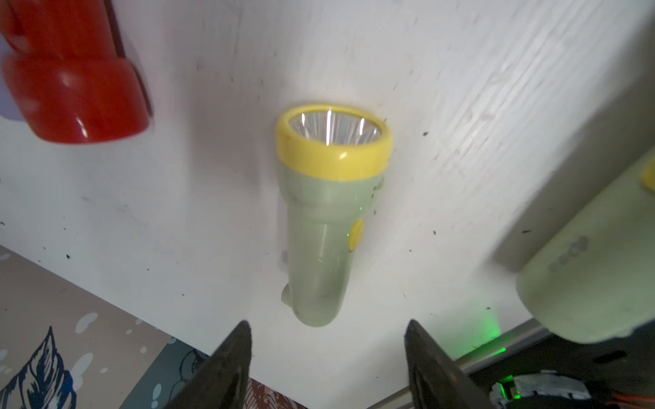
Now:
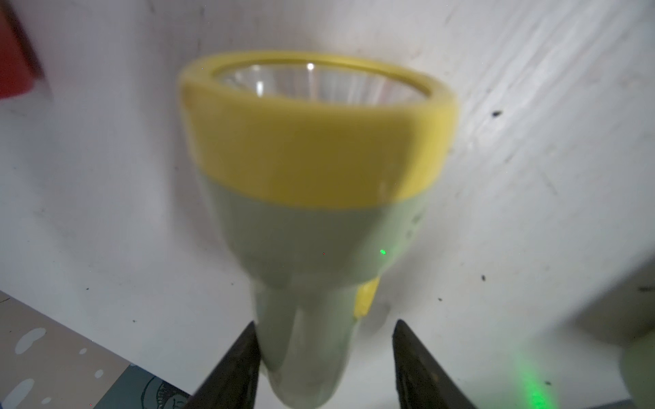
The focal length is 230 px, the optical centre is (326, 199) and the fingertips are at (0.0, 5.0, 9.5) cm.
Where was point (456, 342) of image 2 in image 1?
[425, 282]
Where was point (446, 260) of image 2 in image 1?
[410, 222]
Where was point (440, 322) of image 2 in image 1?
[412, 267]
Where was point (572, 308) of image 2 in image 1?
[489, 249]
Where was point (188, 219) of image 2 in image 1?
[240, 205]
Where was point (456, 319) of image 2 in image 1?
[422, 264]
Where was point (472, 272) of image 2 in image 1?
[427, 230]
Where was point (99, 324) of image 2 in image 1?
[151, 301]
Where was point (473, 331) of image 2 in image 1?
[434, 272]
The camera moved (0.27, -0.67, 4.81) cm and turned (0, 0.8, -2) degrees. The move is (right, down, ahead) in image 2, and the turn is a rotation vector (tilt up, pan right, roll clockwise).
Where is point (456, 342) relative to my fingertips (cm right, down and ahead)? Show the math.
Same point in image 1: (425, 282)
Lens distortion: small
With the camera's turn undone = (425, 282) rotated by (0, -0.8, 2) degrees = (418, 285)
Parallax in y = 285 − 342 = -57 px
Pixels from centre = 285 − 199 = 86 px
Depth = (focal length × move down − pixels from centre × move ahead) / parallax = (230 × (-0.67) − 86 × 4.81) / (-57) = (-154.1 − 413.66) / (-57) = -567.76 / (-57) = 10.0 cm
Right of the camera ≈ 5.7 cm
Down from the camera ≈ 5.8 cm
Offset = (right, down, depth) − fingertips = (5.7, 5.8, 10.0) − (0.0, 5.0, 9.5) = (5.7, 0.8, 0.5) cm
Between the fingers? no
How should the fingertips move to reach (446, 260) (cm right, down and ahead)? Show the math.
Same point in image 1: (410, 222)
Lens distortion: small
With the camera's turn undone = (410, 222) rotated by (0, -0.8, 2) degrees = (406, 225)
Parallax in x = 406 − 446 = -40 px
Pixels from centre = 406 − 326 = 80 px
Depth = (focal length × move right − pixels from centre × move ahead) / parallax = (230 × 0.27 − 80 × 4.81) / (-40) = (62.1 − 384.8) / (-40) = -322.7 / (-40) = 8.1 cm
Right of the camera = (x − centre x) × depth / focal length = (446 − 326) × 8.1 / 230 = 4.2 cm
Down from the camera = (y − centre y) × depth / focal length = (260 − 199) × 8.1 / 230 = 2.1 cm
Offset = (right, down, depth) − fingertips = (4.2, 2.1, 8.1) − (0.0, 5.0, 9.5) = (4.2, -2.9, -1.4) cm
Between the fingers? no
